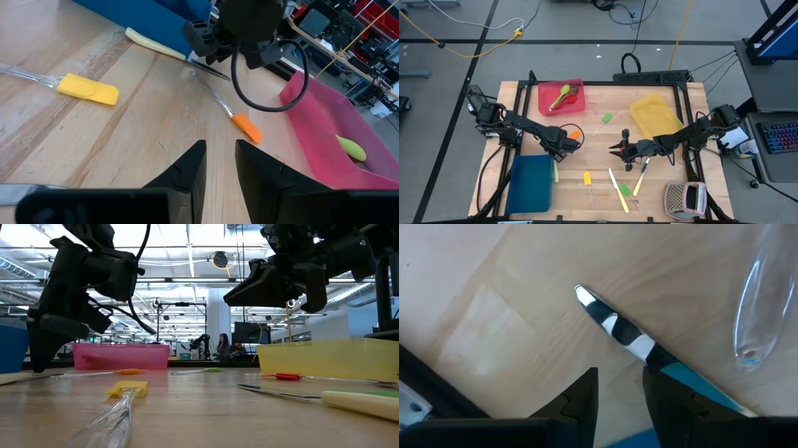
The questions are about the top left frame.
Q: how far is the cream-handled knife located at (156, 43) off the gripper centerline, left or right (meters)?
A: It comes to 0.088m left.
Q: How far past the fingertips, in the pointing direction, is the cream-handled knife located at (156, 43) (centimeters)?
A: Roughly 27.2cm.
